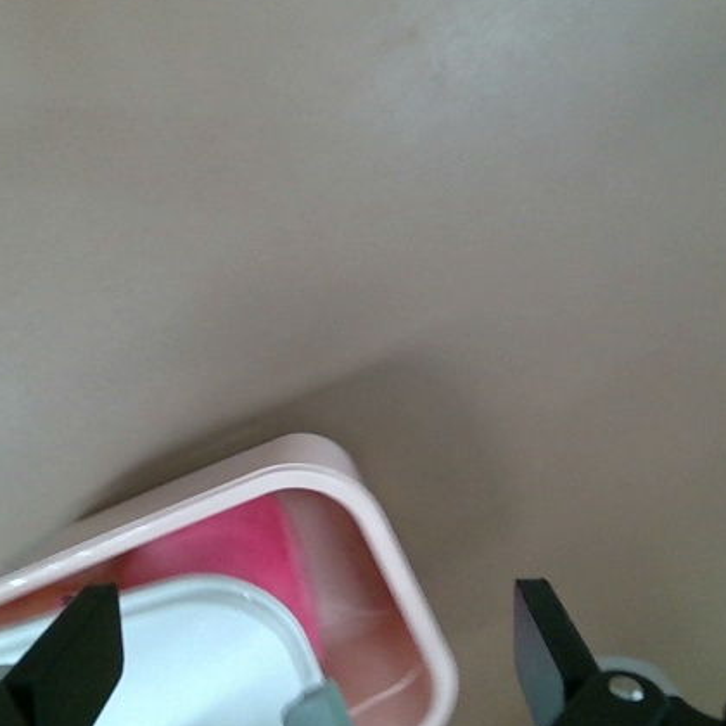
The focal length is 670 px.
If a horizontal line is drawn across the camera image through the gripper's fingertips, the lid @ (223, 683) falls below it.
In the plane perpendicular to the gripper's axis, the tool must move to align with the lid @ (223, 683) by 5.1 centimeters left and 10.6 centimeters down.
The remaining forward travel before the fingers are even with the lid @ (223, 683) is 12.6 centimeters.
